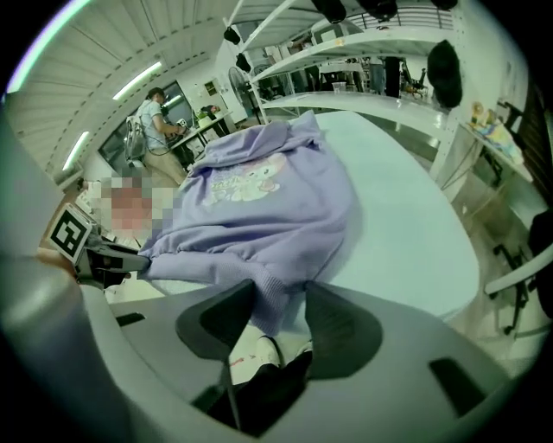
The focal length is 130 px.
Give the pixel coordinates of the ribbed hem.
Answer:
[271,298]

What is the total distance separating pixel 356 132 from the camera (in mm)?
258

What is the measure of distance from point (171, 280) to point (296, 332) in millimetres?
184

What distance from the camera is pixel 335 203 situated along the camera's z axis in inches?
6.01

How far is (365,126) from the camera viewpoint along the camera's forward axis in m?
0.268

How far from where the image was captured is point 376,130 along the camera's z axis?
0.797 ft

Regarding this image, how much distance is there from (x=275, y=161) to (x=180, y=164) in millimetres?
1264

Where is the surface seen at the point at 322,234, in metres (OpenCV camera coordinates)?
(0.049, 0.017, 0.134)

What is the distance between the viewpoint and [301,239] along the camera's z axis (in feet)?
0.427

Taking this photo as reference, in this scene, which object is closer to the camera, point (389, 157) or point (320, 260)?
point (320, 260)

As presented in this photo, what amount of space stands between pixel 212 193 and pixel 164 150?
114.1cm

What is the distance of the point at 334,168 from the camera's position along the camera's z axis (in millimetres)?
187

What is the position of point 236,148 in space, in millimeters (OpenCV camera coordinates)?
(-97, -169, 284)

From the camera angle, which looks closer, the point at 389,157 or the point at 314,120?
the point at 389,157

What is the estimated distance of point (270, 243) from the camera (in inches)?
5.35

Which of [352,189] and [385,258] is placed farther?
[352,189]

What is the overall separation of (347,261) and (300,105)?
1.309 metres

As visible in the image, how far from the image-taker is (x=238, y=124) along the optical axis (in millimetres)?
3598
